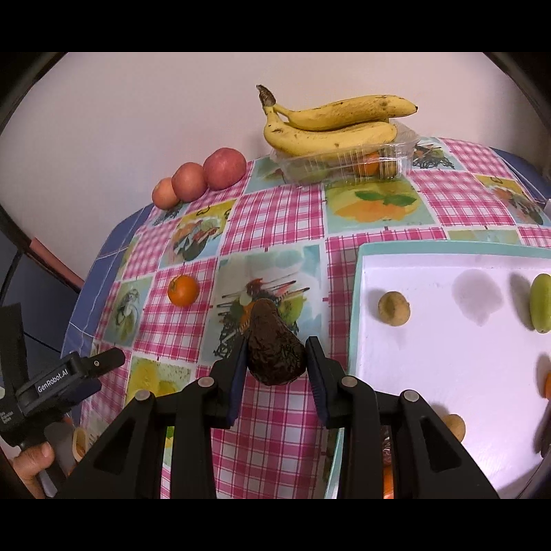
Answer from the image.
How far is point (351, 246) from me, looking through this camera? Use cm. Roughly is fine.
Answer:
18
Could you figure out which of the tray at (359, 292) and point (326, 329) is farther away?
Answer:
point (326, 329)
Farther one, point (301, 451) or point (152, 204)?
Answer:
point (152, 204)
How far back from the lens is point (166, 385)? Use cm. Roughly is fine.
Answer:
18
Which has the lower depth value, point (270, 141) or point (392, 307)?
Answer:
point (392, 307)
